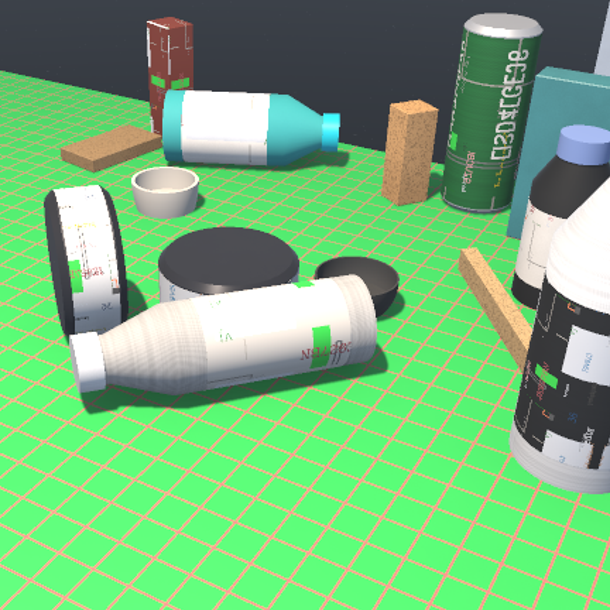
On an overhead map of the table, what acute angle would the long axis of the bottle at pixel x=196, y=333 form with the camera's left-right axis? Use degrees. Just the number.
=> 21
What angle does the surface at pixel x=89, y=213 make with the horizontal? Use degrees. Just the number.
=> 25
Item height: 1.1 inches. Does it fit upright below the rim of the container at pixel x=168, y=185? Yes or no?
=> No.
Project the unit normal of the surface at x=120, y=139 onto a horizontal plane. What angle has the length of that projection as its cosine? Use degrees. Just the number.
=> 90
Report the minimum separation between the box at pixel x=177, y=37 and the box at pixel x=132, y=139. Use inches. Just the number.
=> 0.5
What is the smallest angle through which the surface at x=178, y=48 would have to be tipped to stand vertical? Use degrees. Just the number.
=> 0
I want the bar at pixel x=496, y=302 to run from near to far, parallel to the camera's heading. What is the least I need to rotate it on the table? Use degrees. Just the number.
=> 11
